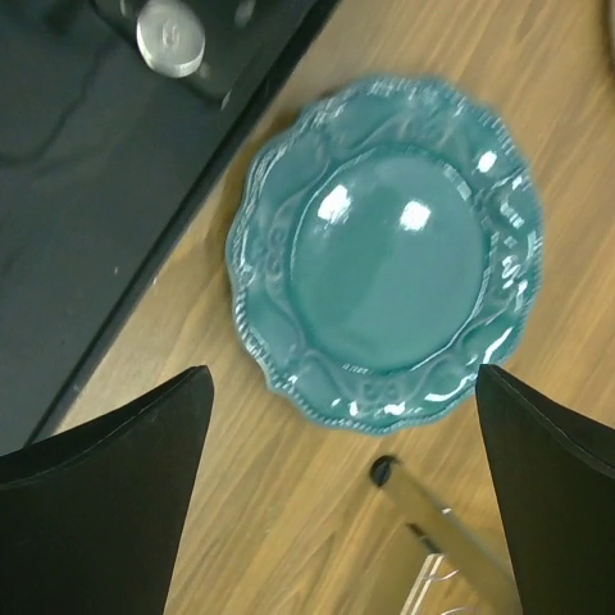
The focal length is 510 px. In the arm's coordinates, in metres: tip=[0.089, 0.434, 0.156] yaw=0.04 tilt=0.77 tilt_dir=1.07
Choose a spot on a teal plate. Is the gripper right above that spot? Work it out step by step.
Teal plate: pixel (382, 249)
Where the gripper would land: (244, 301)
Offset right in the picture ≈ 0.087 m
Offset up in the picture ≈ 0.020 m
Picture right, in the arm's axes = (cos(yaw), sin(yaw)) = (cos(0.04), sin(0.04)) = (0.999, 0.040)
Picture up, in the arm's axes = (-sin(yaw), cos(yaw)) = (-0.040, 0.999)
Move = offset right * picture right + offset up * picture up = 0.087 * (0.999, 0.040) + 0.020 * (-0.040, 0.999) = (0.086, 0.023) m
New position = tip + move = (0.089, 0.434) + (0.086, 0.023) = (0.175, 0.457) m
Distance to move = sqrt(0.086^2 + 0.023^2) = 0.089 m
Lined up (within 0.02 m)? 0.089 >= 0.02, so no
